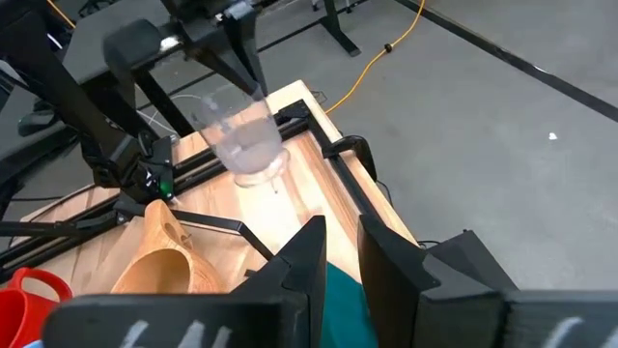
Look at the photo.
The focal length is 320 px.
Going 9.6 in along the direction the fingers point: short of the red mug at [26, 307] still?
Nope.
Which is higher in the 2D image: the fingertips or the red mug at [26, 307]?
The fingertips.
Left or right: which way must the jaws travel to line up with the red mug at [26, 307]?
left
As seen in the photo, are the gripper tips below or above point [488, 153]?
Below.
